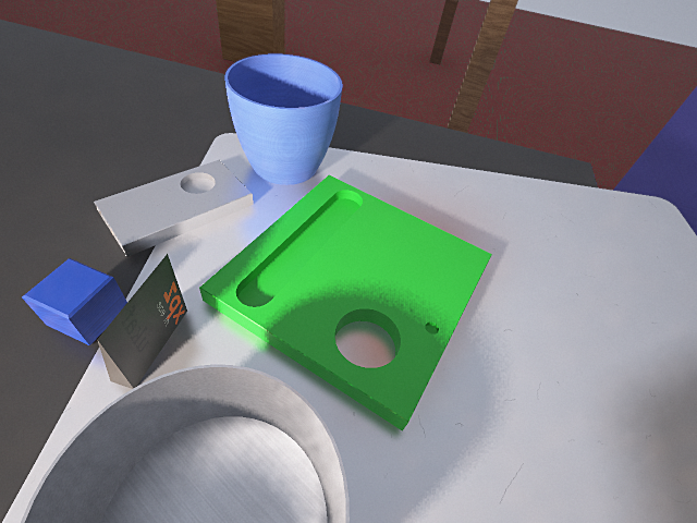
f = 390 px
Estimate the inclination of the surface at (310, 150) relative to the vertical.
10 deg
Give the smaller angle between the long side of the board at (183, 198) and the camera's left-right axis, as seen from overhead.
40 deg
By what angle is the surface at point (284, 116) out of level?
89 deg
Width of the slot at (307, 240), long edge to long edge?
2 cm
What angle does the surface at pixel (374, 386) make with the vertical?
90 deg
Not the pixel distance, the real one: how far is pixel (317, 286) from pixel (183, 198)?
12 cm
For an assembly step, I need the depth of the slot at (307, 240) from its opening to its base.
1 cm
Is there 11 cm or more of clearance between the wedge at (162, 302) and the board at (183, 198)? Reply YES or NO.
NO
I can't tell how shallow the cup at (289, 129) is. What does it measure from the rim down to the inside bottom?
7 cm
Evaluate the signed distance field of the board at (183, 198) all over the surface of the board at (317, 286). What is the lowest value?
3 cm
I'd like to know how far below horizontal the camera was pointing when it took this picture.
49 deg
